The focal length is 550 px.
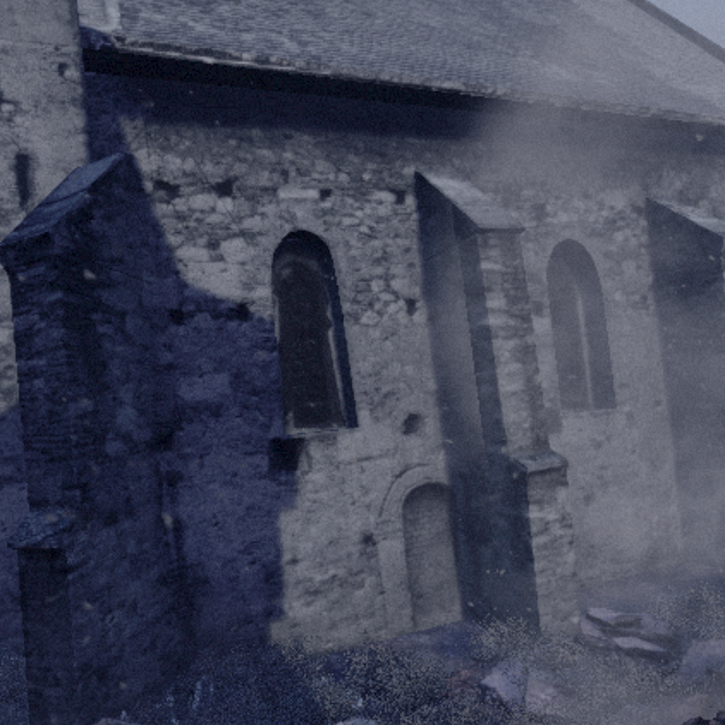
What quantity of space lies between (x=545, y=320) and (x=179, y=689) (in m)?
7.05

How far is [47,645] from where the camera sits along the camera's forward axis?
4.53 meters

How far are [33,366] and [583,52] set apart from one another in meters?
11.3

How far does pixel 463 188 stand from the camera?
777 cm

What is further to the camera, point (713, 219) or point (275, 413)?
point (713, 219)

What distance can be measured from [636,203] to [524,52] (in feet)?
11.1

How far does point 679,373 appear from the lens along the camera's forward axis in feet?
30.8

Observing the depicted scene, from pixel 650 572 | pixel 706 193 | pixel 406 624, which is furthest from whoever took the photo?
pixel 706 193

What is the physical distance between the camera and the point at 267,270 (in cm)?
697

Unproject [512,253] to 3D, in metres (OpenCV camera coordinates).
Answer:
(1.80, -1.29, 7.05)

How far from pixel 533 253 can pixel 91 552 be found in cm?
723

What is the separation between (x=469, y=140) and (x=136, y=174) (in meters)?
4.75

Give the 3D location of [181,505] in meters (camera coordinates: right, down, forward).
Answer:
(-2.13, 1.69, 6.15)

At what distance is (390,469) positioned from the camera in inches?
288

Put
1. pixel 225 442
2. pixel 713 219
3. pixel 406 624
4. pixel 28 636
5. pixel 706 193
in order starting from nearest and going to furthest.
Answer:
pixel 28 636, pixel 225 442, pixel 406 624, pixel 713 219, pixel 706 193

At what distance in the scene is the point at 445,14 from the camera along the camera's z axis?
10983 millimetres

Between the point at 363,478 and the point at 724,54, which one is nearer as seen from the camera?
the point at 363,478

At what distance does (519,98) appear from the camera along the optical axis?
820cm

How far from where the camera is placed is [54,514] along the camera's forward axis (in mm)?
4764

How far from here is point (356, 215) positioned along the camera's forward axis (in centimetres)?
758

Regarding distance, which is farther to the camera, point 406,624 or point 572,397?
point 572,397

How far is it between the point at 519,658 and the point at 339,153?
6463mm

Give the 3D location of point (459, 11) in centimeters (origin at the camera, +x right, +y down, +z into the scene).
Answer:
(178, -661, 1138)
